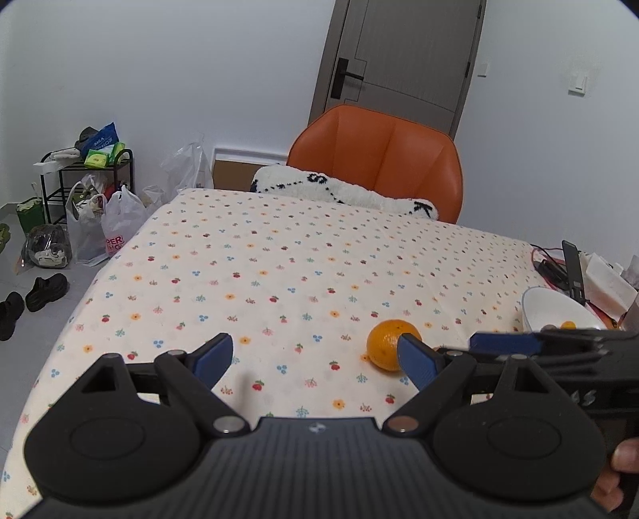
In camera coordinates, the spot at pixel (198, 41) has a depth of forty-five inches.
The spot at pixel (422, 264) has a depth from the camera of fourteen inches.
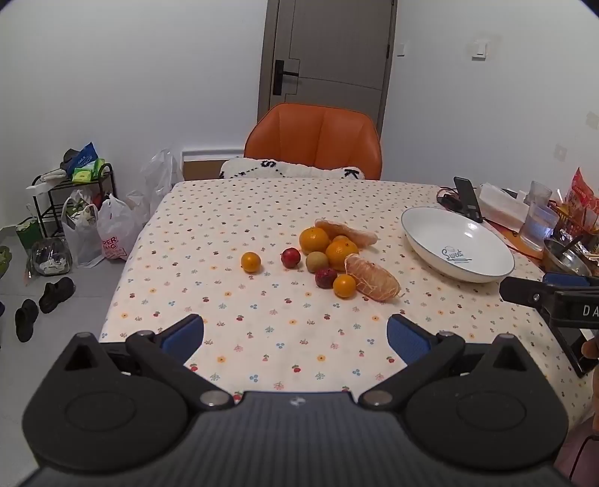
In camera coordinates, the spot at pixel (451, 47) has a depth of forty inches.
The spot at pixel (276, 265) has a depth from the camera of fourteen inches.
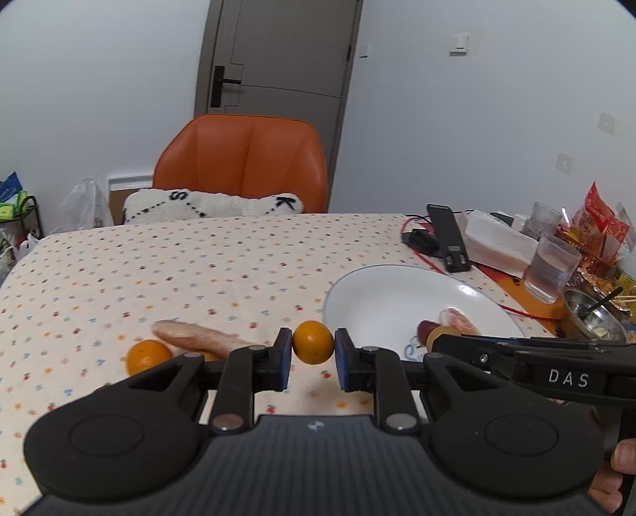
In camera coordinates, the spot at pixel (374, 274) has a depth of twelve inches.
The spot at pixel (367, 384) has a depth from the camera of four inches.
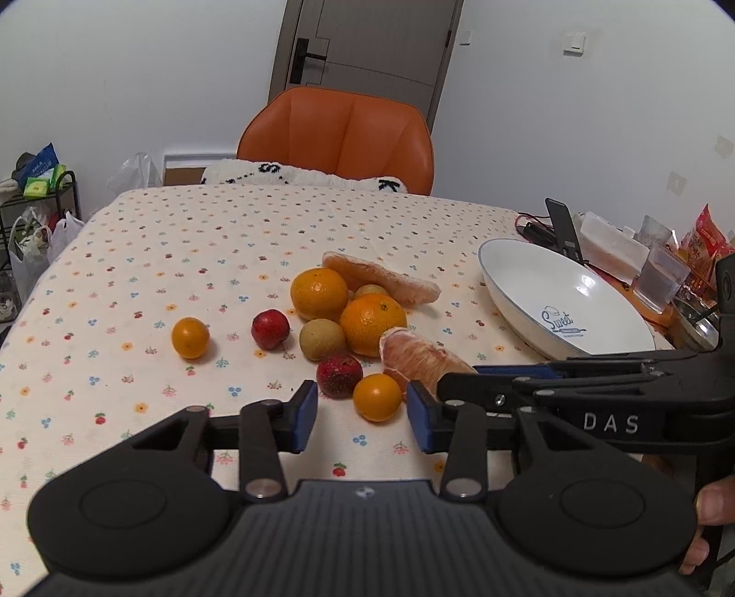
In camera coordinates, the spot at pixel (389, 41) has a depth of fifty-two inches.
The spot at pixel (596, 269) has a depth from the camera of nineteen inches.
